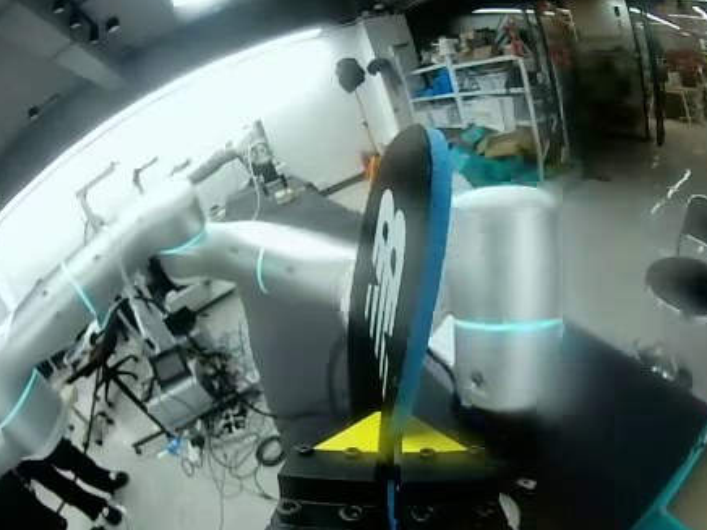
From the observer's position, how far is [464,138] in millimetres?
3410

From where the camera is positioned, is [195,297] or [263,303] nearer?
[263,303]

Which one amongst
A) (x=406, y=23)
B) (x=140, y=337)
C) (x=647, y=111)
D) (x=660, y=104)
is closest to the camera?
(x=140, y=337)

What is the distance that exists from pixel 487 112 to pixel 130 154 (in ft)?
14.468

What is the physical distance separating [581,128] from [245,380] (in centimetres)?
409.5

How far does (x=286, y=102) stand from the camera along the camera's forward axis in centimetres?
435.0

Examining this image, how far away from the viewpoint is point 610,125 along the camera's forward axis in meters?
3.817

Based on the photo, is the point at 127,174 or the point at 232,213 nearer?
the point at 232,213

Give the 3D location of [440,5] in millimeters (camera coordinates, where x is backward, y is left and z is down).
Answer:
(-4170, -1198, -4166)

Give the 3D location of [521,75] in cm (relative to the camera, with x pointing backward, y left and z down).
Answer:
(-275.0, -159.6, -194.7)

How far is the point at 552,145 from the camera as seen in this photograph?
9.737ft

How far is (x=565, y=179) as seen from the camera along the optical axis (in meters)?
2.929

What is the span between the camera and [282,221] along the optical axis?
2133 millimetres

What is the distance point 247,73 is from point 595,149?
4.836 m

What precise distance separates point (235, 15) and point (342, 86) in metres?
1.882

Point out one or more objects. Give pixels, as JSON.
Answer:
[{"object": "black insole", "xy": [394, 263]}]

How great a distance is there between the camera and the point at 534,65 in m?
2.594

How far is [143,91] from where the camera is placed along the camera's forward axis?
3449mm
